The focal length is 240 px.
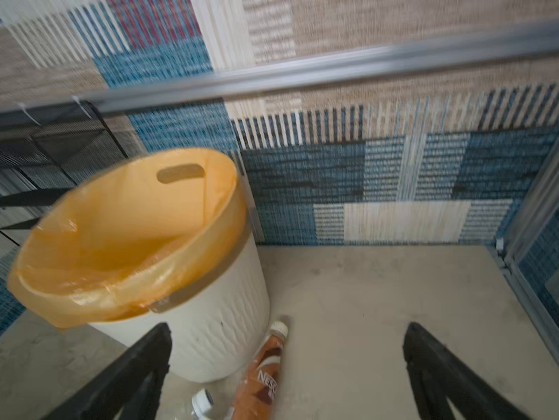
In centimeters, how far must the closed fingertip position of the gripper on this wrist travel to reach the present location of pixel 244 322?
30.8

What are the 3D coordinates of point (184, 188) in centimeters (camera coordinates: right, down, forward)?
(-17.6, -3.7, 44.8)

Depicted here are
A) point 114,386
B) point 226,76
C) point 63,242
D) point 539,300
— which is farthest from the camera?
point 539,300

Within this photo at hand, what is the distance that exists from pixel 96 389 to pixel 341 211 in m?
0.512

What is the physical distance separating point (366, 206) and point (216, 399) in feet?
1.442

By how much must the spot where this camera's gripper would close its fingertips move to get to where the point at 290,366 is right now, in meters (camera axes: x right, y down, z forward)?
(0.017, 0.203, 0.315)

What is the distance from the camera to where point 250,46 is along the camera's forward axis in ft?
1.193

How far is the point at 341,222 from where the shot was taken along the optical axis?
55.6 centimetres

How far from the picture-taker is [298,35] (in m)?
0.343

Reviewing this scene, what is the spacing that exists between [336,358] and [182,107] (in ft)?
1.666

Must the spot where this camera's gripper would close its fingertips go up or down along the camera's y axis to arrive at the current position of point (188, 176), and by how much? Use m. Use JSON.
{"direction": "up", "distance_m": 0.107}

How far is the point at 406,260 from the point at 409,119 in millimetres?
280

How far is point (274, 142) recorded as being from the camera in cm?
46.8

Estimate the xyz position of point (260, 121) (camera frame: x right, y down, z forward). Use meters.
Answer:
(-0.035, -0.156, 0.445)

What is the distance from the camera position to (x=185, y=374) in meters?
0.394

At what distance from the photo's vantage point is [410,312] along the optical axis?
43.3 centimetres

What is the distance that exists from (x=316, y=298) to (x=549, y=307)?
0.433 metres

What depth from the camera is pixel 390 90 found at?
369 millimetres

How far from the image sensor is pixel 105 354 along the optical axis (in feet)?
1.620

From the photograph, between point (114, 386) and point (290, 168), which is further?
point (290, 168)

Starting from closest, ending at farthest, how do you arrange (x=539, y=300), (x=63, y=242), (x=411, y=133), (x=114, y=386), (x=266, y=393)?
(x=114, y=386)
(x=63, y=242)
(x=266, y=393)
(x=411, y=133)
(x=539, y=300)

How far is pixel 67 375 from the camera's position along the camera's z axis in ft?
1.574

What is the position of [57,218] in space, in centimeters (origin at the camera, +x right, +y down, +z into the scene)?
(-29.3, 1.1, 32.5)

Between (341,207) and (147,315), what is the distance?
0.408 meters

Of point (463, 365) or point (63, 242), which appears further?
point (63, 242)

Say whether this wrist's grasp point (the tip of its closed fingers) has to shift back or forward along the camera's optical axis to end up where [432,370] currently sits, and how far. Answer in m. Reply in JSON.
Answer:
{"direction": "back", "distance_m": 0.019}

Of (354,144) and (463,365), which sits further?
(354,144)
